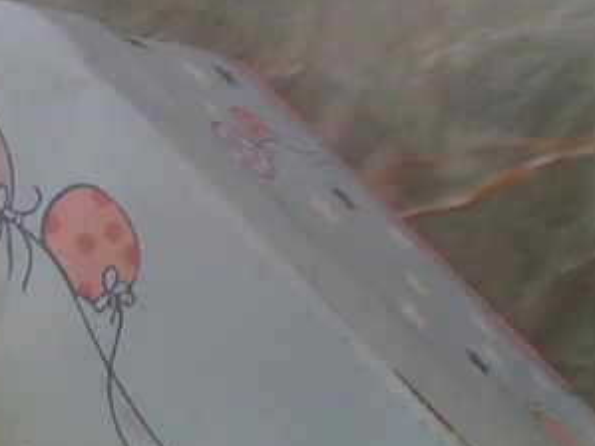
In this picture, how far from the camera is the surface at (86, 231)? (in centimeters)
~9.0 cm

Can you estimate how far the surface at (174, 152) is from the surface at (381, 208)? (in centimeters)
~6.5 cm

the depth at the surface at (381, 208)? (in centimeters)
~14.4 cm

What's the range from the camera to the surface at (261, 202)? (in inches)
~3.8 in

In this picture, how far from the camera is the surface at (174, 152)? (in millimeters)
~87 mm

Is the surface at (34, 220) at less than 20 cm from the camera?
Yes

